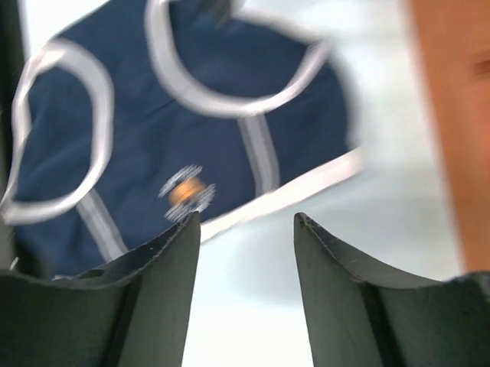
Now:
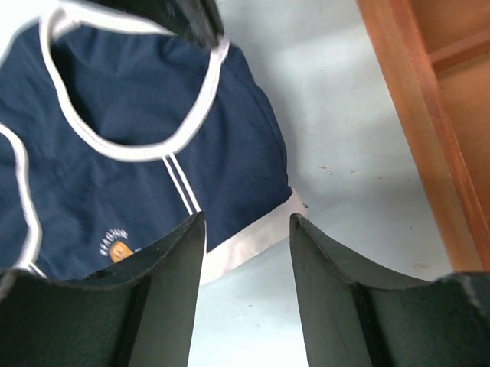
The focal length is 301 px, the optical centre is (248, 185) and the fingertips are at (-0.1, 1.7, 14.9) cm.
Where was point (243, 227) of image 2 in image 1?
[309, 170]
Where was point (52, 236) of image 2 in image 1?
[118, 170]
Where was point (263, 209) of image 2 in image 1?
[326, 158]
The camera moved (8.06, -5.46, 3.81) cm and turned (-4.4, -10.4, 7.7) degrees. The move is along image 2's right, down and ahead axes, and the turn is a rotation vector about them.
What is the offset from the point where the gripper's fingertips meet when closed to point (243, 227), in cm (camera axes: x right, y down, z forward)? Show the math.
In image 1: (309, 170)
Lens distortion: small
With the camera's turn undone = (309, 170) rotated by (4.4, 10.4, -7.7) degrees = (365, 133)
Shift in x = 365 - 243 = 122 px
Pixels from centre = 365 - 248 = 117 px
Depth = (focal length * move right - pixels from centre * move ahead) / shift = (301 * 8.06 - 117 * 3.81) / 122 = (2426.06 - 445.77) / 122 = 1980.29 / 122 = 16.2 cm
Right of the camera = (x - centre x) * depth / focal length = (243 - 248) * 16.2 / 301 = -0.3 cm
Down from the camera = (y - centre y) * depth / focal length = (227 - 185) * 16.2 / 301 = 2.3 cm
Offset = (right, down, depth) - fingertips = (-0.3, 2.3, 16.2) - (-0.1, 1.7, 14.9) = (-0.2, 0.6, 1.3) cm
Between the fingers? maybe
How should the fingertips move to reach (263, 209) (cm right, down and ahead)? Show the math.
In image 1: (326, 158)
Lens distortion: small
With the camera's turn undone = (326, 158) rotated by (4.4, 10.4, -7.7) degrees = (383, 117)
Shift in x = 383 - 263 = 120 px
Pixels from centre = 383 - 248 = 135 px
Depth = (focal length * move right - pixels from centre * move ahead) / shift = (301 * 8.06 - 135 * 3.81) / 120 = (2426.06 - 514.35) / 120 = 1911.71 / 120 = 15.9 cm
Right of the camera = (x - centre x) * depth / focal length = (263 - 248) * 15.9 / 301 = 0.8 cm
Down from the camera = (y - centre y) * depth / focal length = (209 - 185) * 15.9 / 301 = 1.3 cm
Offset = (right, down, depth) - fingertips = (0.8, 1.3, 15.9) - (-0.1, 1.7, 14.9) = (0.9, -0.4, 1.0) cm
Between the fingers? maybe
